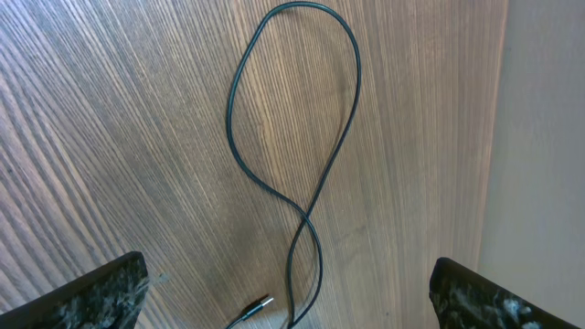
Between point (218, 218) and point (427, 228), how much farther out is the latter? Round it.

I'd say 8 inches.

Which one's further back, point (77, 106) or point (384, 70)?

Farther: point (384, 70)

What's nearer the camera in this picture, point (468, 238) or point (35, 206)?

That would be point (35, 206).

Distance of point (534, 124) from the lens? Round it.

I'd estimate 17 inches.

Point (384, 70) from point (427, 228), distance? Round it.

10 inches

